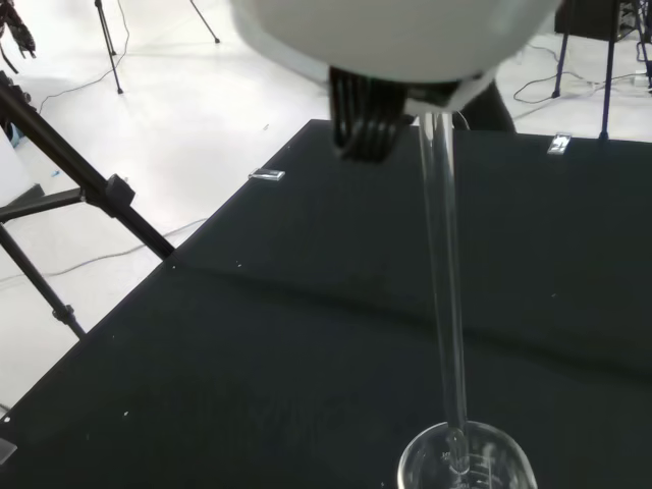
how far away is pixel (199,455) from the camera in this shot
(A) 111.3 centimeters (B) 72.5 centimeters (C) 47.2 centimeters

C

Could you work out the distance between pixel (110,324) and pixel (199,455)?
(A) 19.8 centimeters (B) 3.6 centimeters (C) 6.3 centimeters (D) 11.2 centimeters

A

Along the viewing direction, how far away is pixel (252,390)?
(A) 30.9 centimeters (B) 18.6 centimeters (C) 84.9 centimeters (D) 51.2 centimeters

D

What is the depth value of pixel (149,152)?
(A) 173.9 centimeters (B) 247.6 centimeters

B

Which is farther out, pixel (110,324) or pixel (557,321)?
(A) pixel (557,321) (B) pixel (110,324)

B

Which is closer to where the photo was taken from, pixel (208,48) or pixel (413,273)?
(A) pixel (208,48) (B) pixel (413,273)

B

